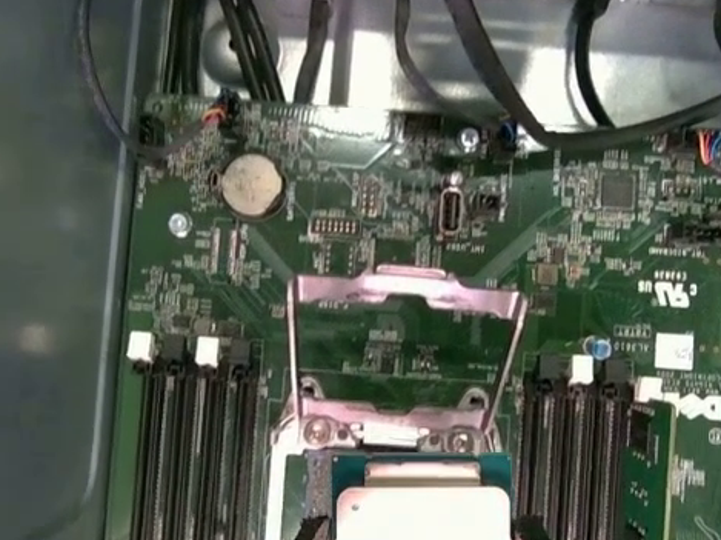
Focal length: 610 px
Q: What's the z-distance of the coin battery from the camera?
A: 20.1 centimetres.
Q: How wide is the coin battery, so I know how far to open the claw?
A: 2.1 centimetres.
